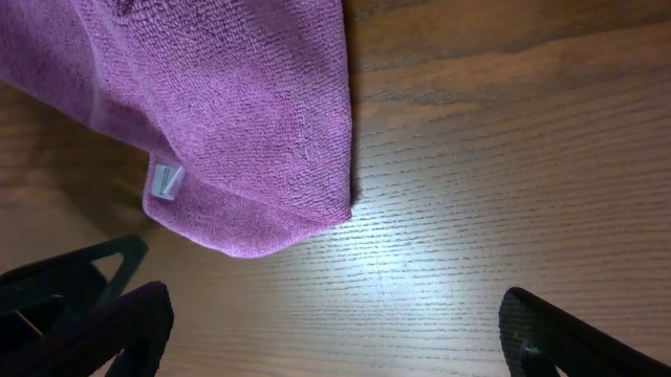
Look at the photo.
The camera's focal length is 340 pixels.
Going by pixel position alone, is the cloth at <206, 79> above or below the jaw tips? above
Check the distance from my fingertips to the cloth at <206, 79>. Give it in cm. 11.4 centimetres
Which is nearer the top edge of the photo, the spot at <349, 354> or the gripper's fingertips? the gripper's fingertips
